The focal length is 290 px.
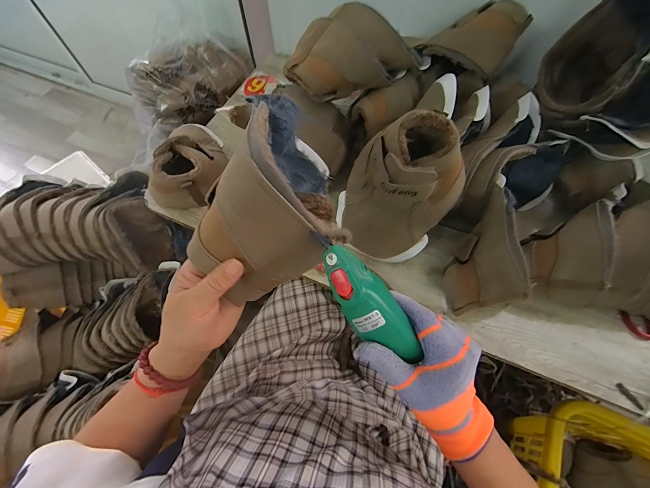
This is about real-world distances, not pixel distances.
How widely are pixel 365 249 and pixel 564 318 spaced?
366 millimetres

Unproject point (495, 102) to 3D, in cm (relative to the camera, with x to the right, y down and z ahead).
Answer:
(34.5, -28.6, 58.5)

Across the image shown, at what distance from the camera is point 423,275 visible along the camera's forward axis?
53.9 centimetres

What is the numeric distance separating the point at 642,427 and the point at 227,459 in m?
0.848

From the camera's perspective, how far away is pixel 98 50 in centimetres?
145.5

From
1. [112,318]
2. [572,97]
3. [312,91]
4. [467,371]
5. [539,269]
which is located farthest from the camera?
[112,318]

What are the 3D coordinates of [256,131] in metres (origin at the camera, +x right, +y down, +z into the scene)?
(-0.054, -0.089, 0.228)

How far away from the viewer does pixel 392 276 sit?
543 mm

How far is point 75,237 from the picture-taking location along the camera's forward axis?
64.4 centimetres

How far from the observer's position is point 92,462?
23.9 centimetres

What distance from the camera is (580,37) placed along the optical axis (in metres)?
0.520

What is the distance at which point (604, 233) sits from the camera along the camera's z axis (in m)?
0.418

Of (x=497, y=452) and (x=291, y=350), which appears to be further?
(x=291, y=350)

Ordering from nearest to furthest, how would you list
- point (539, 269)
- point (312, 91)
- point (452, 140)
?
point (452, 140), point (539, 269), point (312, 91)

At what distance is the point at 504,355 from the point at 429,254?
208mm

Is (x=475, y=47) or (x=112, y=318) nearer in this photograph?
(x=475, y=47)

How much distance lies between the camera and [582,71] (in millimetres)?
563

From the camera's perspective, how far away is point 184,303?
0.245 meters

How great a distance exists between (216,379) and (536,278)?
0.546m

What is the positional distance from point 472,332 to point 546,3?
0.671 meters

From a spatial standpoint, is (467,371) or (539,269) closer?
(467,371)

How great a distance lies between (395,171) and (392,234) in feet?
0.450

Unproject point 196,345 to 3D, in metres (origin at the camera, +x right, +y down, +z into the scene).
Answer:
(-0.115, 0.090, 0.259)
